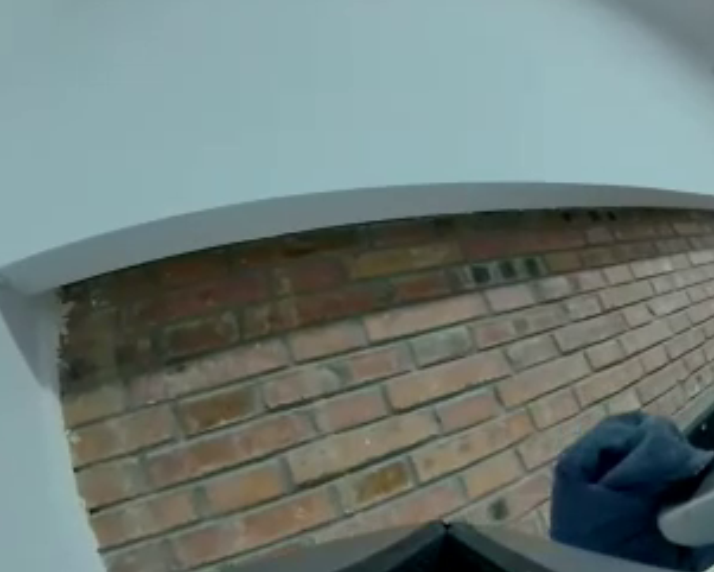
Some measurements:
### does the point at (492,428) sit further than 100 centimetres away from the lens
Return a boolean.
False

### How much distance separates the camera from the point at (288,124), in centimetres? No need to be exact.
55 centimetres.

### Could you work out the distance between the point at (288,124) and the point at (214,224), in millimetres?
186 millimetres.

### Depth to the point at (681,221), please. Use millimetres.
952 millimetres.

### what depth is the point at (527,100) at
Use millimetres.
717 millimetres.

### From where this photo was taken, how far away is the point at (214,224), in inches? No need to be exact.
20 inches.

